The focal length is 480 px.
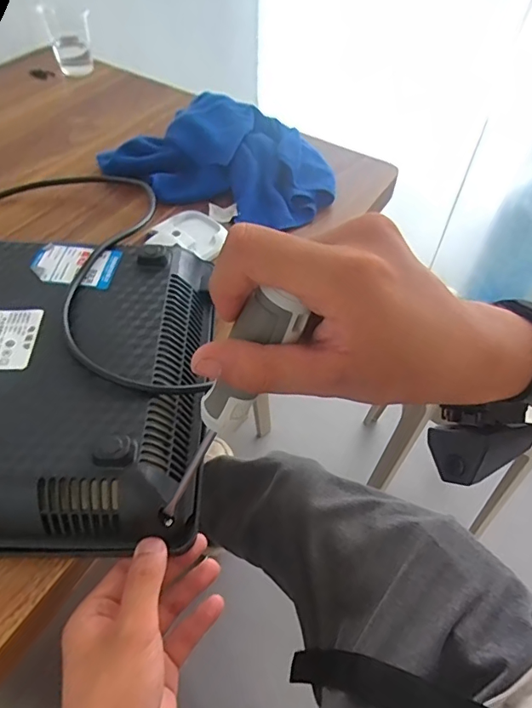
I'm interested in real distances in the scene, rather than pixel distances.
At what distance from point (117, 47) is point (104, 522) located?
1.567 meters

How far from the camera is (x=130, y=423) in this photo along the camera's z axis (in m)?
0.311

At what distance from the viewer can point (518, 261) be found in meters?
1.285

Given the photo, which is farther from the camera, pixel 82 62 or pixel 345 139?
pixel 345 139

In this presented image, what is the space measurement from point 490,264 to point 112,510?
1350mm

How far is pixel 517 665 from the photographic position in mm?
363

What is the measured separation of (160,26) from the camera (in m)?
1.454

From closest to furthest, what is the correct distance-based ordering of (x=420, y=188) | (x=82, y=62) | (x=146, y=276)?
(x=146, y=276)
(x=82, y=62)
(x=420, y=188)

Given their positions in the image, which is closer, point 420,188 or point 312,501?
point 312,501

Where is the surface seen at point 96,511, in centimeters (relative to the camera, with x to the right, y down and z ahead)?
(-10.2, 9.5, 28.8)

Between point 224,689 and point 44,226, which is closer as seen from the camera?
point 44,226

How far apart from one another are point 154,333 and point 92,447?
100mm

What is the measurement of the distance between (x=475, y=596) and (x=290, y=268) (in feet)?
1.316

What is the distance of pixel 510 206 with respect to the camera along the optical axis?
1.242 m

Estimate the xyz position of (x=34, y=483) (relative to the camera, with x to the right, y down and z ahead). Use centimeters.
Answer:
(-13.8, 7.8, 28.8)

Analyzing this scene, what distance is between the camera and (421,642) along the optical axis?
40.3cm

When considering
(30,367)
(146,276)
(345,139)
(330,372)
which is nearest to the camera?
(330,372)

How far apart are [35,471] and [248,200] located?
0.372 metres

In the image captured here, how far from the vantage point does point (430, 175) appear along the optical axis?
1.628 m

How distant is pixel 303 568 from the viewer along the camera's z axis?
1.715 ft

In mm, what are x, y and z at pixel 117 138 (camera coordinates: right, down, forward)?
(-190, -274, 647)

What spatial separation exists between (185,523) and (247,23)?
5.156ft

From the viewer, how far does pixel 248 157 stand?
1.846 ft
